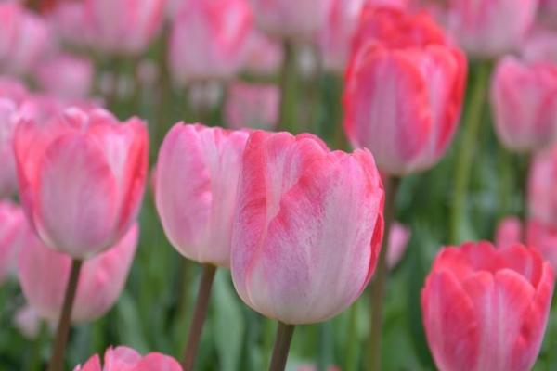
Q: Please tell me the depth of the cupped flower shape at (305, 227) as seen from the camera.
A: Approximately 646 millimeters.
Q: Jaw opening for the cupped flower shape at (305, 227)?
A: Approximately 54 millimeters.
